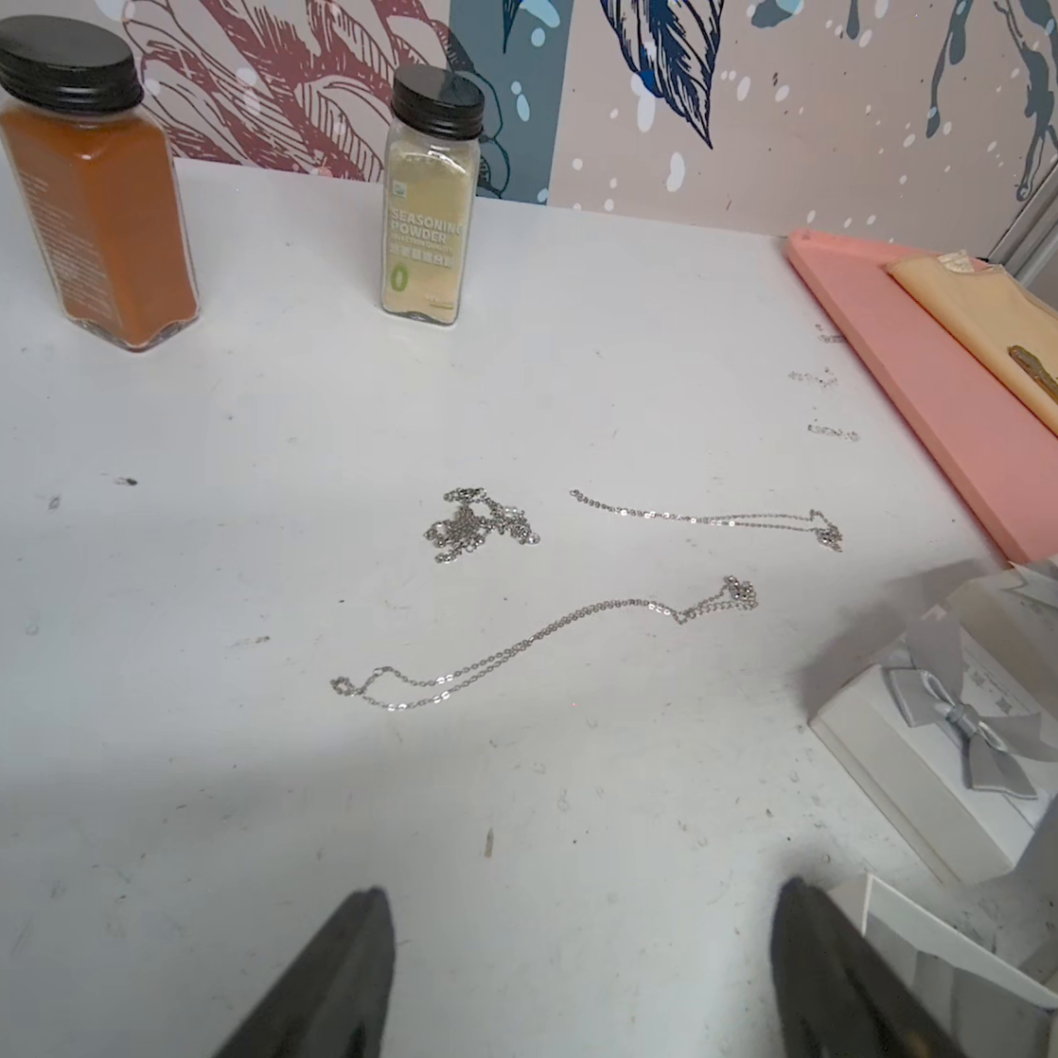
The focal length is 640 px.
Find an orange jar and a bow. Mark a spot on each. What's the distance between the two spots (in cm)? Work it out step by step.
Orange jar: pixel (89, 151), depth ≈ 23.2 cm
Bow: pixel (928, 683), depth ≈ 24.7 cm
Offset across the image ≈ 36.5 cm
Depth offset = 24.7 - 23.2 = 1.5 cm
Distance = √(offset across the image² + depth offset²) = √(36.5² + 1.5²) = 36.5 cm
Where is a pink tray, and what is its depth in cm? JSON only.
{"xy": [1042, 506], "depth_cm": 42.0}
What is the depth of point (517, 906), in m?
0.201
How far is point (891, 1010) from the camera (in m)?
0.069
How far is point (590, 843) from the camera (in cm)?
21.8
